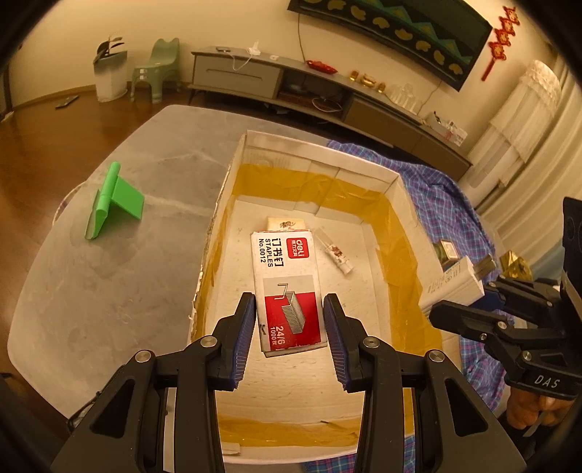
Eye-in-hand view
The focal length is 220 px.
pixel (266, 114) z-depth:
1.486 metres
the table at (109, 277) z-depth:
0.216 metres
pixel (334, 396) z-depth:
0.211 metres
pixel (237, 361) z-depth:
0.075 metres
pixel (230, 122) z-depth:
0.471 metres
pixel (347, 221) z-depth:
0.370 metres
